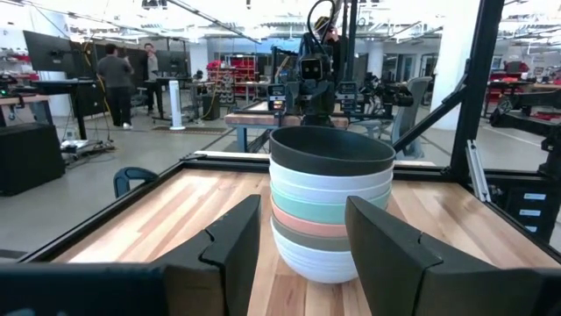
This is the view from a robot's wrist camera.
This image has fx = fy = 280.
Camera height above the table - 27 centimetres
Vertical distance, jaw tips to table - 22 centimetres
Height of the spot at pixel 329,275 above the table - 4 centimetres
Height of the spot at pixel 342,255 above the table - 7 centimetres
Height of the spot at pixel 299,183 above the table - 15 centimetres
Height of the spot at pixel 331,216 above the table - 12 centimetres
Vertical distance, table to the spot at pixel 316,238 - 9 centimetres
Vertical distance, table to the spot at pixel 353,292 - 0 centimetres
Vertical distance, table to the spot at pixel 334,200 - 14 centimetres
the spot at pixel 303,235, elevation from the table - 9 centimetres
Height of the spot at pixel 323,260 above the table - 6 centimetres
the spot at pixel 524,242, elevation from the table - 0 centimetres
